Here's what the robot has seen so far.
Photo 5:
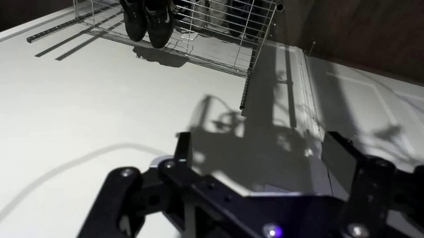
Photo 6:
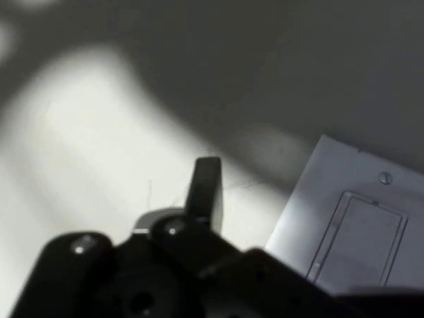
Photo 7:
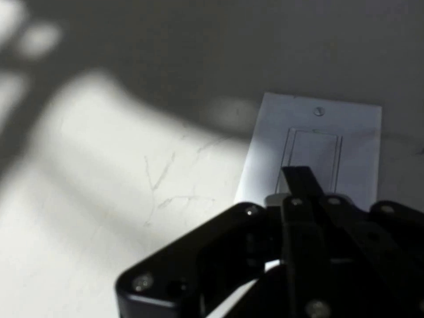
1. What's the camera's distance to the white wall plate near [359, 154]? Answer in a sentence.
The white wall plate near [359, 154] sits about 0.19 m away.
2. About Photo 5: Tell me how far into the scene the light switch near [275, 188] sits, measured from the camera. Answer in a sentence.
I'd estimate 0.73 m.
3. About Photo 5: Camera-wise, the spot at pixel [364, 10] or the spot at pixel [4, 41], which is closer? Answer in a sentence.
The spot at pixel [4, 41] sits closer.
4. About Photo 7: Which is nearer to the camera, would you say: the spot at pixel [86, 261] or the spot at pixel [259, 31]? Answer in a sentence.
The spot at pixel [86, 261] sits closer.
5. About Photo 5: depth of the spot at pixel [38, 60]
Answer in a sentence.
Its depth is about 1.01 m.
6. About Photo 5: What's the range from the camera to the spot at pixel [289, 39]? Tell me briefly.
1.62 m, roughly.
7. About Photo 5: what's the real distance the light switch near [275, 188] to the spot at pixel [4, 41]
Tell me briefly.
~1.29 m
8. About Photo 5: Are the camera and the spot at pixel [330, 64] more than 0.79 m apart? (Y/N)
Y
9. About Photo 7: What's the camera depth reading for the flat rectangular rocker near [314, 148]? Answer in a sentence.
The camera is 0.20 m from the flat rectangular rocker near [314, 148].
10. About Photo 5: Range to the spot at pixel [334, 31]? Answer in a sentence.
The spot at pixel [334, 31] sits about 1.52 m away.
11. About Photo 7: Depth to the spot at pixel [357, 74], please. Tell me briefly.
Close to 0.23 m.
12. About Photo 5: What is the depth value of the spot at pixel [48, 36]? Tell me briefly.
About 1.18 m from the camera.
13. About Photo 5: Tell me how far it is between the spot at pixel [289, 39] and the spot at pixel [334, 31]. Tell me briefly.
~0.27 m
